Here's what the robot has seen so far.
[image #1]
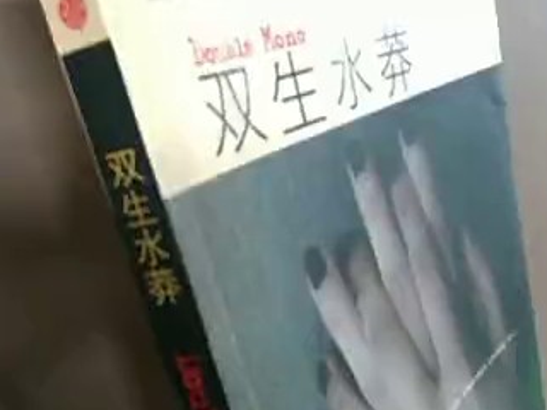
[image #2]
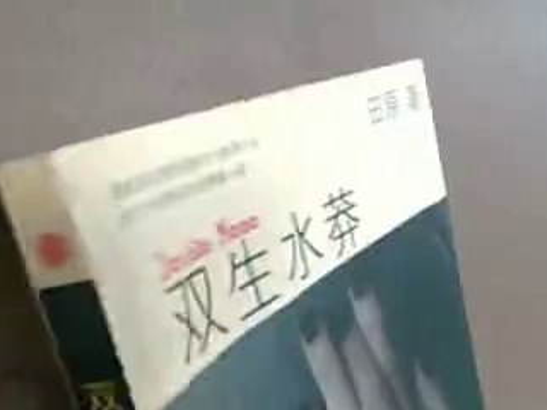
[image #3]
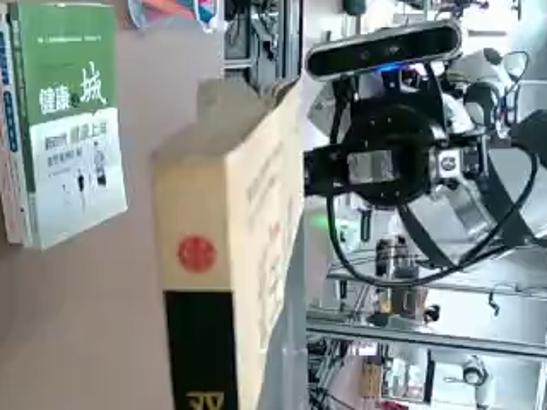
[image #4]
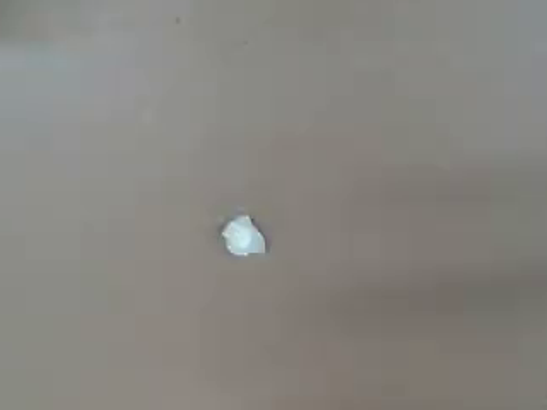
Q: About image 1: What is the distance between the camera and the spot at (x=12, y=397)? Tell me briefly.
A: Looks like 0.14 meters.
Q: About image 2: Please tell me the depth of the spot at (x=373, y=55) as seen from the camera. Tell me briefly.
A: 0.24 meters from the camera.
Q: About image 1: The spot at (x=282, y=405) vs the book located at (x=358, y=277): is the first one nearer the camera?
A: yes
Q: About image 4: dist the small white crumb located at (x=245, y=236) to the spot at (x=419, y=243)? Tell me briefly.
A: Around 0.15 meters, point to point.
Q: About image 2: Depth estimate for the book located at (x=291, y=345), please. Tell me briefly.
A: Roughly 0.15 meters.
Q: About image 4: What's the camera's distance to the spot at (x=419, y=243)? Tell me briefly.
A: 0.56 meters or so.
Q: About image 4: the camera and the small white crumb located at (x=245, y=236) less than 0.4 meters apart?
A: no
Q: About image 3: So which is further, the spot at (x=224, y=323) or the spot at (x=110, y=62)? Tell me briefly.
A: The spot at (x=110, y=62).
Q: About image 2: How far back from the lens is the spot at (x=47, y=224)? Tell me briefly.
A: It's 0.10 meters away.
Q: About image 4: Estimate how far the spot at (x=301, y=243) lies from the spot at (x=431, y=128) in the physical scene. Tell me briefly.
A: approx 0.14 meters
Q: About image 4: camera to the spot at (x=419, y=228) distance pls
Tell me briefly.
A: The spot at (x=419, y=228) sits about 0.56 meters away.
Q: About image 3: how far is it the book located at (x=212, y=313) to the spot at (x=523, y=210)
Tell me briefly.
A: 0.50 meters or so.
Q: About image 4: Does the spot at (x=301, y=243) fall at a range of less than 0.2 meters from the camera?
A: no
